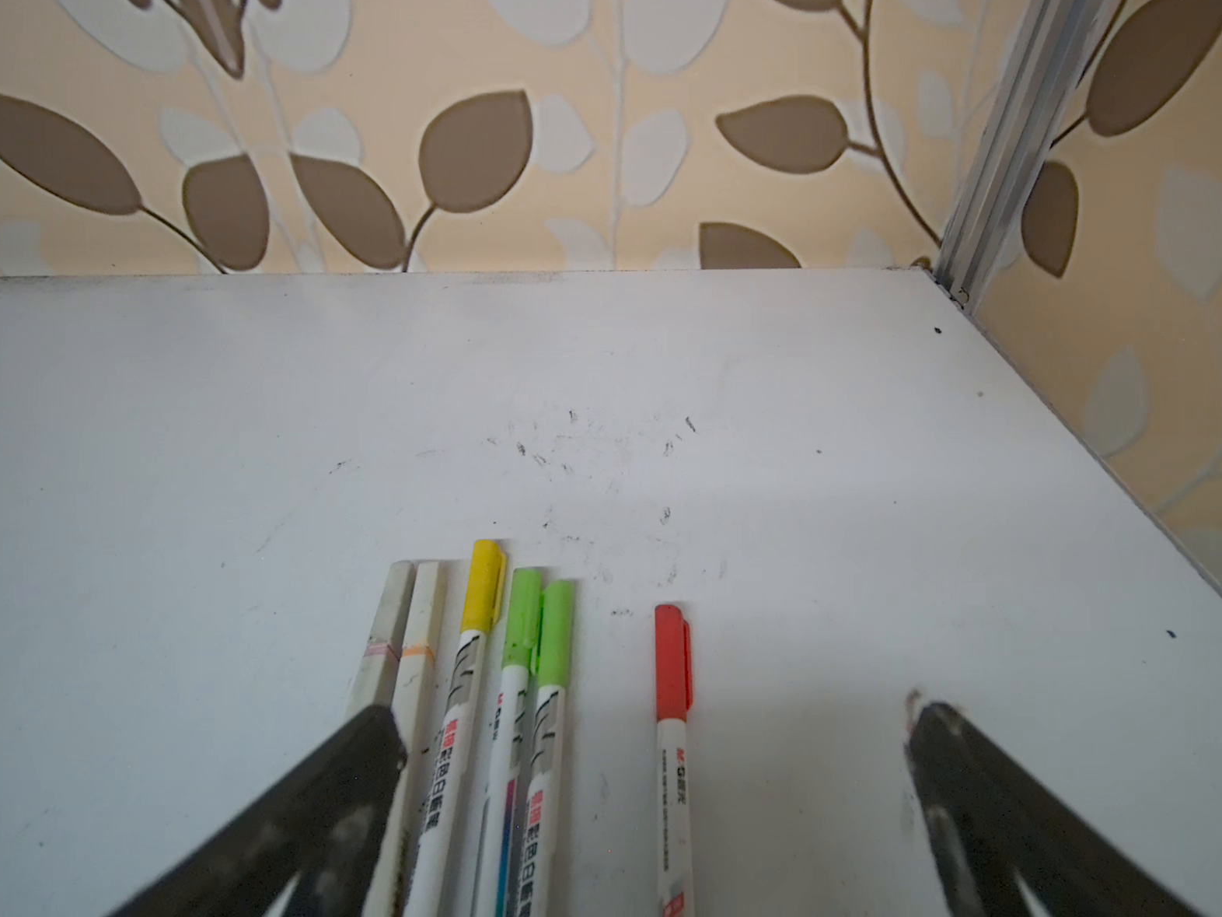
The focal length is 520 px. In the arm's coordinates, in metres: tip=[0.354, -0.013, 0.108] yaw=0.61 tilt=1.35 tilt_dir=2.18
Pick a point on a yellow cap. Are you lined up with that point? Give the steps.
Yellow cap: pixel (490, 561)
Where the gripper would land if lowered straight down: (642, 887)
Error right in the picture ≈ -0.068 m
Error up in the picture ≈ 0.104 m
Picture right, in the arm's axes = (cos(yaw), sin(yaw)) = (cos(0.61), sin(0.61)) = (0.820, 0.573)
Picture up, in the arm's axes = (-sin(yaw), cos(yaw)) = (-0.573, 0.820)
Move = error right * picture right + error up * picture up = -0.068 * (0.820, 0.573) + 0.104 * (-0.573, 0.820) = (-0.115, 0.046) m
New position = tip + move = (0.354, -0.013) + (-0.115, 0.046) = (0.239, 0.033) m
Distance to move = sqrt((-0.115)^2 + 0.046^2) = 0.124 m
Lined up (within 0.02 m)? 0.124 >= 0.02, so no
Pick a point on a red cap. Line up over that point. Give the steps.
Red cap: pixel (671, 630)
Where the gripper would land if lowered straight down: (642, 887)
Error right in the picture ≈ 0.010 m
Error up in the picture ≈ 0.072 m
Picture right, in the arm's axes = (cos(yaw), sin(yaw)) = (cos(0.61), sin(0.61)) = (0.820, 0.573)
Picture up, in the arm's axes = (-sin(yaw), cos(yaw)) = (-0.573, 0.820)
Move = error right * picture right + error up * picture up = 0.010 * (0.820, 0.573) + 0.072 * (-0.573, 0.820) = (-0.033, 0.065) m
New position = tip + move = (0.354, -0.013) + (-0.033, 0.065) = (0.321, 0.052) m
Distance to move = sqrt((-0.033)^2 + 0.065^2) = 0.073 m
Lined up before moving (within 0.02 m)? 0.073 >= 0.02, so no
